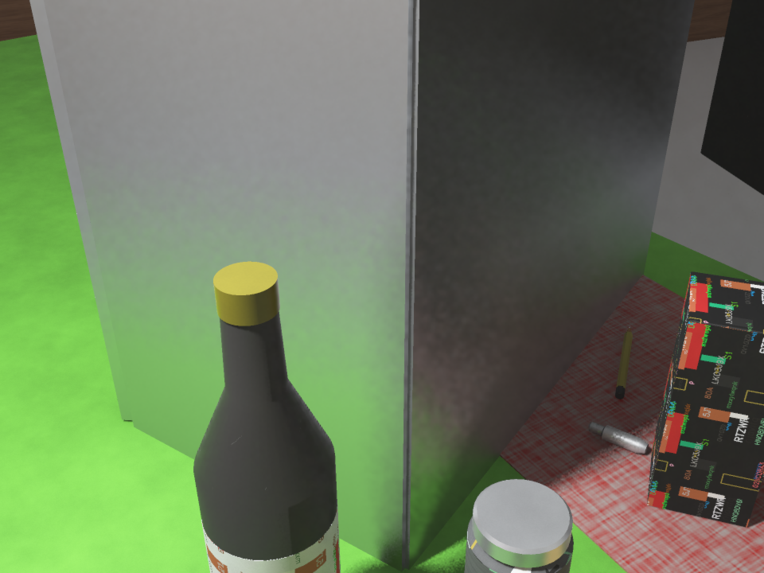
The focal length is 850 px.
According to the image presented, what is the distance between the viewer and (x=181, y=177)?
0.564 metres

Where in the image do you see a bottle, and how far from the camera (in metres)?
(263, 446), 0.424 metres

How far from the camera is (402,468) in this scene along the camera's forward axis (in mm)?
570

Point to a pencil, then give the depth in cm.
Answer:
[624, 364], 81.8 cm

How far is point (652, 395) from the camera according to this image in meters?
0.792

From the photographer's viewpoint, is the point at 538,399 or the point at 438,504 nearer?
the point at 438,504

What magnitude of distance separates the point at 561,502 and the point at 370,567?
188mm

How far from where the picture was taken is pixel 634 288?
0.947 metres

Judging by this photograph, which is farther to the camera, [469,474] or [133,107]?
[469,474]

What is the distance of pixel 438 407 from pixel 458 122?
0.202 meters

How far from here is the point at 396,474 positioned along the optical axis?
0.577 meters

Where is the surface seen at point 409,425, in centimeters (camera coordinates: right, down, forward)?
(1.8, 9.0, 55.3)

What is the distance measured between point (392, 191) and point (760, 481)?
14.73 inches

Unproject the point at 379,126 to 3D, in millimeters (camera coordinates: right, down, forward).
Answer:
(-1, -85, 451)

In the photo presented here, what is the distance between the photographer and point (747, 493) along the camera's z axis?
0.640 m

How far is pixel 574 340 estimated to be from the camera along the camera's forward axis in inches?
32.13

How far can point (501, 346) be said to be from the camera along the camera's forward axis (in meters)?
0.650

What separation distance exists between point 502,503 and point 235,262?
0.233m

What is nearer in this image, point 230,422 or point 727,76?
point 230,422
